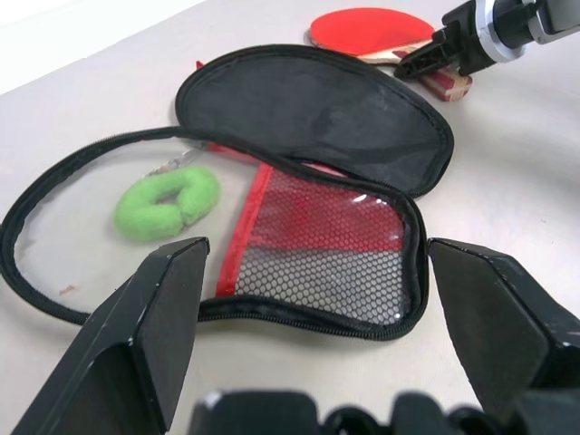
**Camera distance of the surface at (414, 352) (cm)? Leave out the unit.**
16.8

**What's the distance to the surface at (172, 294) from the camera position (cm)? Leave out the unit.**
7.4

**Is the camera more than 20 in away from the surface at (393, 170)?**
no

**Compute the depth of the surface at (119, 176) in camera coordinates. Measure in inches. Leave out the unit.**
10.2

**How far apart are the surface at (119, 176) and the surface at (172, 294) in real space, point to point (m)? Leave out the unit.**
0.216

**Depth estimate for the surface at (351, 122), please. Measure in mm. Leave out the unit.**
303

